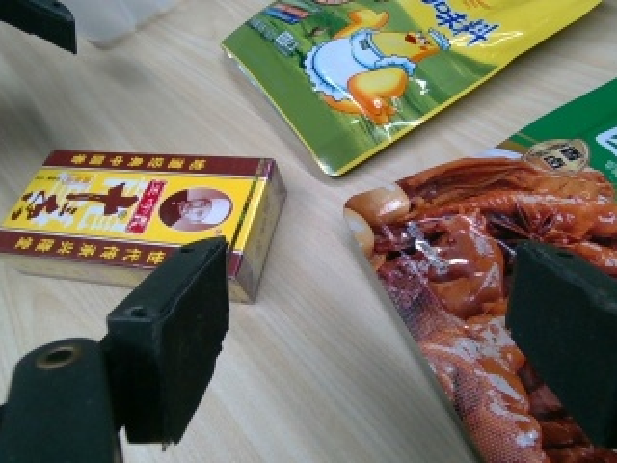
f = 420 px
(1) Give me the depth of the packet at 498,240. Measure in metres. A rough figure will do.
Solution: 0.16
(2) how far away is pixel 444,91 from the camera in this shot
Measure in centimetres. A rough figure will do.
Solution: 20
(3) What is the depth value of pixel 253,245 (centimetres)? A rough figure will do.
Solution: 17
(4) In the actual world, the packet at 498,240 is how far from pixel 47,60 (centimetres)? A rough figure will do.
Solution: 33
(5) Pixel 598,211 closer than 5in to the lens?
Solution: no
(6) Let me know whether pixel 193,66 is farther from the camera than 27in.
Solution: no
